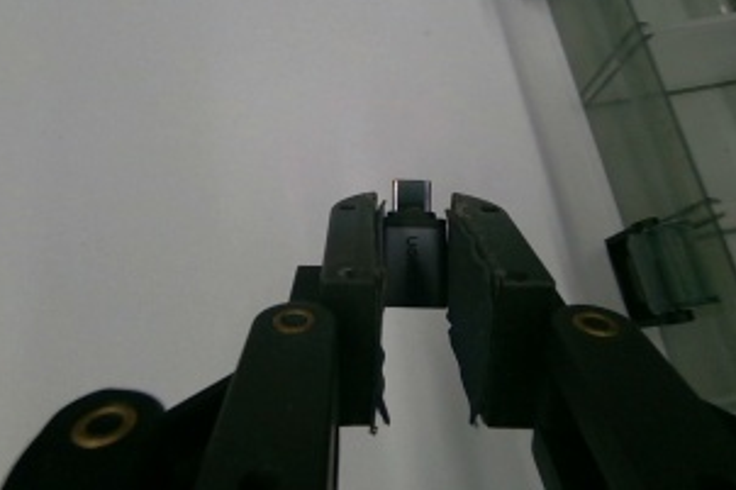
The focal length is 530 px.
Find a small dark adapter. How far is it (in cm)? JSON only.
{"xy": [413, 227], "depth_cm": 9.0}
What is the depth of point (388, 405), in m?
0.150
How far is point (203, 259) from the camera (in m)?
0.162
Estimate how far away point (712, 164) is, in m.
0.169
